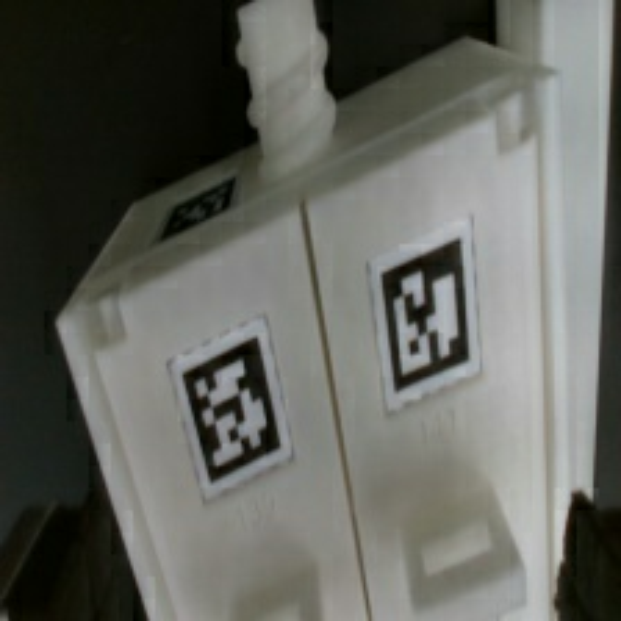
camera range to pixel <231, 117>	153 millimetres
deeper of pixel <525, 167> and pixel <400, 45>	Pixel <400, 45>
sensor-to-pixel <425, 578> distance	113 millimetres
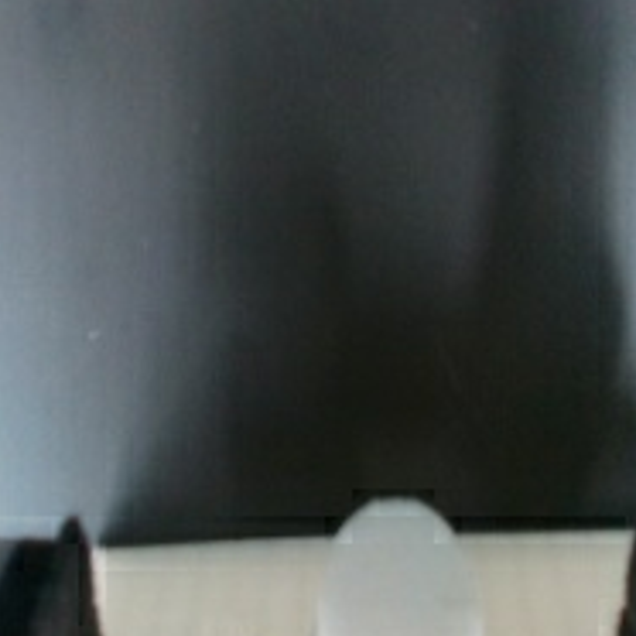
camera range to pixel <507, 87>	77 millimetres
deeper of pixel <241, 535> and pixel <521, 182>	Pixel <241, 535>
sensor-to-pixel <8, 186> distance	88 millimetres
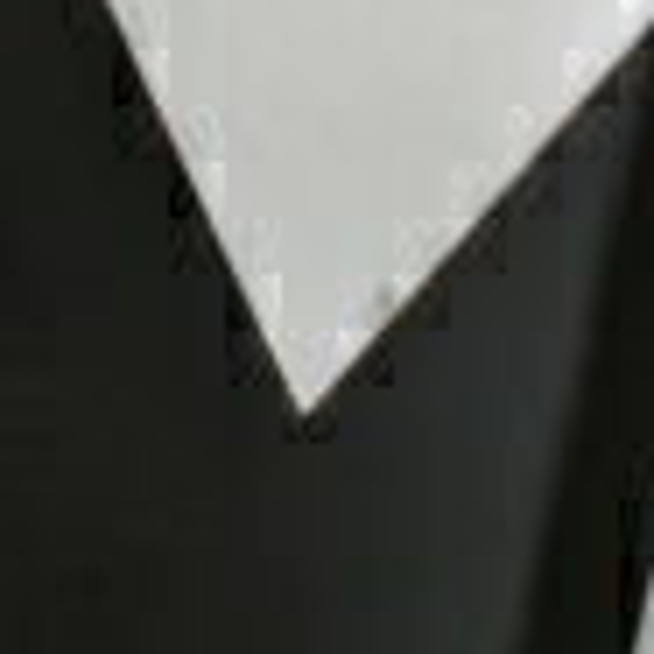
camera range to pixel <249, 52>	135 millimetres
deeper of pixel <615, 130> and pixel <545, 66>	Pixel <615, 130>
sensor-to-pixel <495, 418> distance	182 millimetres
